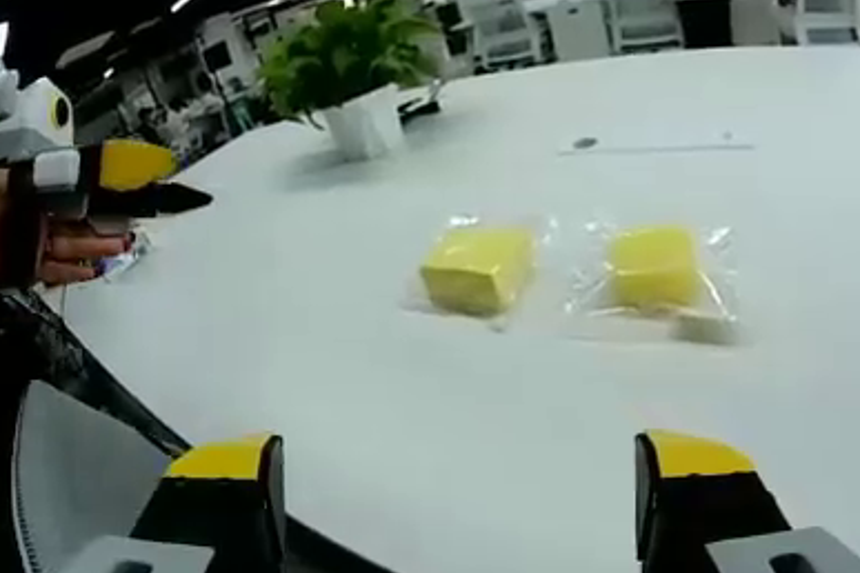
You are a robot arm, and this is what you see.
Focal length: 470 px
In a camera frame with z pointing forward, is the z-offset from the potted plant to the yellow silicone block seen at (478, 269) positive or negative? -> Negative.
If x-coordinates increased from the right edge toward the left edge, would the yellow silicone block seen at (478, 269) have a higher x-coordinate than the potted plant? -> No.
In a depth map coloured red for near and blue for far, would the yellow silicone block seen at (478, 269) be bluer than the potted plant? -> No.
Would a person facing the camera see the yellow silicone block seen at (478, 269) to the left of the potted plant? -> Yes.
Rejecting the object shown lower in the frame, which of the yellow silicone block seen at (478, 269) or the potted plant would be chosen? -> The potted plant.
